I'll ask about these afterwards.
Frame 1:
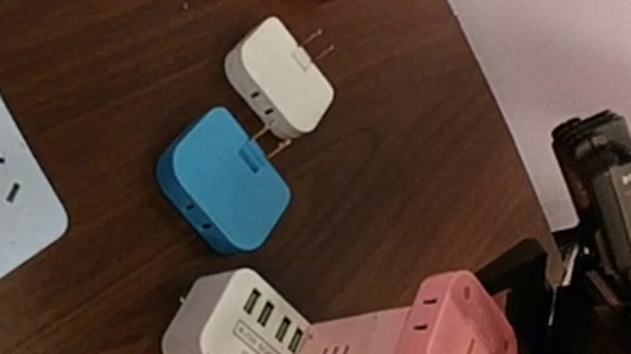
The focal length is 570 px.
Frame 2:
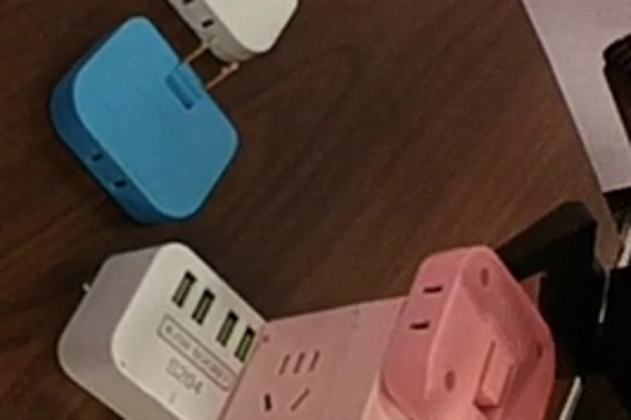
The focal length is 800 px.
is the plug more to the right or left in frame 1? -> right
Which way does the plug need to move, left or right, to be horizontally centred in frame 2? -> left
